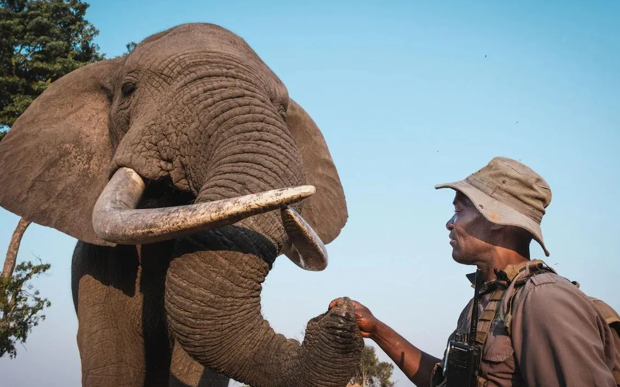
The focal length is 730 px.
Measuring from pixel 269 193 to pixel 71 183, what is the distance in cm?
310

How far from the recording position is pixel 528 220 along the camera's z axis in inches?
120

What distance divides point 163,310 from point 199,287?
188cm

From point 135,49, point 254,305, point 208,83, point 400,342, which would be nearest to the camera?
point 400,342

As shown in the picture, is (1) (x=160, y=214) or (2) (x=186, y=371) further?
(2) (x=186, y=371)

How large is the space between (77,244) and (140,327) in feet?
4.19

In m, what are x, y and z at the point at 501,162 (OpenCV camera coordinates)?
(0.84, -0.13, 3.17)

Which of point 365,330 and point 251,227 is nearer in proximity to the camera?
point 365,330

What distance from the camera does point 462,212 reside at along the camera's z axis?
3.27 meters

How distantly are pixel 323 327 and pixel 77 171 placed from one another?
3.41m

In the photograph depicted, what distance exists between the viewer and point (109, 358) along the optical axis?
590 cm

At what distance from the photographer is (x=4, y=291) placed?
14.9 meters

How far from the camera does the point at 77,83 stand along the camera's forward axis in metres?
6.67

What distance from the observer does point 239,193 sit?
4362mm

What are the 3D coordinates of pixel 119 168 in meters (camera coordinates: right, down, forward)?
(-1.37, -0.18, 5.21)

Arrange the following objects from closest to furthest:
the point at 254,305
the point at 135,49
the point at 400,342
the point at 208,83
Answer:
1. the point at 400,342
2. the point at 254,305
3. the point at 208,83
4. the point at 135,49

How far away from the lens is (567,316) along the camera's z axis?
8.57 ft

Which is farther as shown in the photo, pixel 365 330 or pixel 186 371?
pixel 186 371

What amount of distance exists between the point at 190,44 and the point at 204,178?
1370 mm

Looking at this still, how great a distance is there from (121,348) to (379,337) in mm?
3043

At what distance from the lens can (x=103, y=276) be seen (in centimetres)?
599

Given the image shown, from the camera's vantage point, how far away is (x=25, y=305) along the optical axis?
15227mm

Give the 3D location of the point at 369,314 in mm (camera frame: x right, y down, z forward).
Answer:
(298, 606, 3636)
